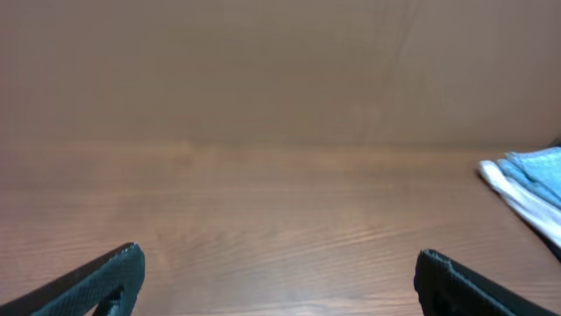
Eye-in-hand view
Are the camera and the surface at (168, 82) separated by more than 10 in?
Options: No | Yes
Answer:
Yes
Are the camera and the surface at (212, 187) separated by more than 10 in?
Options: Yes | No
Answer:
Yes
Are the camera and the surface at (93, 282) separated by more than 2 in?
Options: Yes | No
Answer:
Yes
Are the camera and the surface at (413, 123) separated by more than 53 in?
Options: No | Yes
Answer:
No
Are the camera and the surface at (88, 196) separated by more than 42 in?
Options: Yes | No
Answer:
No
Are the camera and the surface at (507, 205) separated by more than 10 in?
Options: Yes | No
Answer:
Yes
